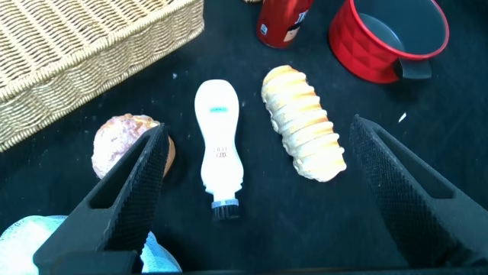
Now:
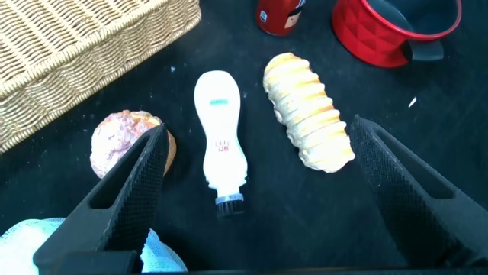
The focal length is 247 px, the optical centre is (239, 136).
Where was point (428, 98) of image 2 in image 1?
[417, 114]
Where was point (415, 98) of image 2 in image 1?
[405, 113]
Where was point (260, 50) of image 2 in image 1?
[259, 62]
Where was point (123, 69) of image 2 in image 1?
[127, 73]
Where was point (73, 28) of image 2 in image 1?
[80, 32]
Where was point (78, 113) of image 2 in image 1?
[80, 114]
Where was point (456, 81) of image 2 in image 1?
[443, 99]
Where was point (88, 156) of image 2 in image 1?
[89, 157]
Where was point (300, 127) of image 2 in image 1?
[295, 136]
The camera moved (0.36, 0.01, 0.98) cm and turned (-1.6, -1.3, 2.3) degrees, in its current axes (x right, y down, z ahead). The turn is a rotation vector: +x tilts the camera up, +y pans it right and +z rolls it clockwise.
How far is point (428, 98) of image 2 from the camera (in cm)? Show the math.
Same point in image 1: (417, 114)
Lens distortion: small
Corrected for the turn = (417, 114) rotated by (1.6, 1.3, -2.3) degrees = (425, 99)
Parallax in x = 425 − 428 = -3 px, too small to triangulate
Estimated depth ≈ 33.9 cm
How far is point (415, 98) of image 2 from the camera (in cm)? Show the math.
Same point in image 1: (405, 113)
Lens distortion: small
Corrected for the turn = (405, 113) rotated by (1.6, 1.3, -2.3) degrees = (413, 99)
Parallax in x = 413 − 415 = -2 px, too small to triangulate
Estimated depth ≈ 33.5 cm
